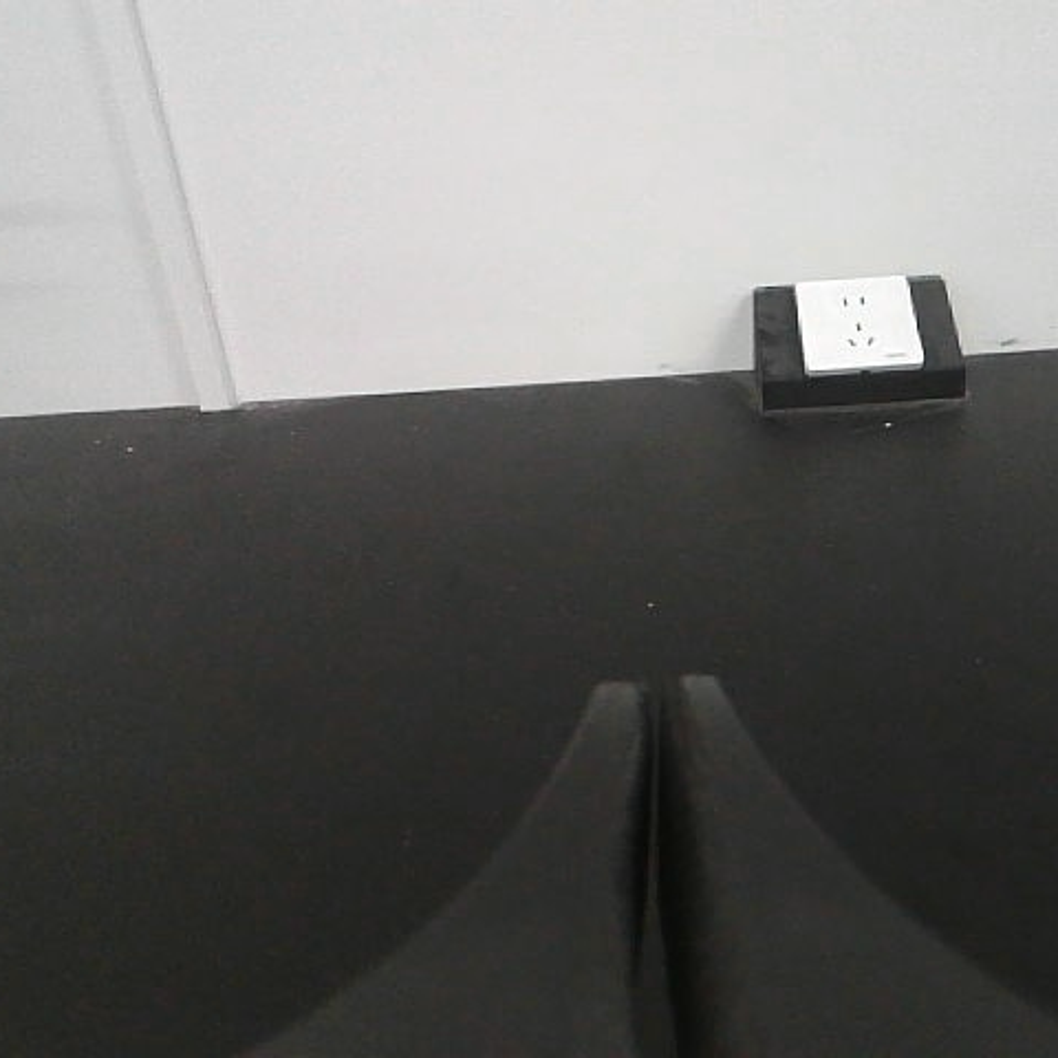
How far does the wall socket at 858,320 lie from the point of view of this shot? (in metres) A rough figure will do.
0.80 metres
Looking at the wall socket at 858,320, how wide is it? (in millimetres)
84 millimetres
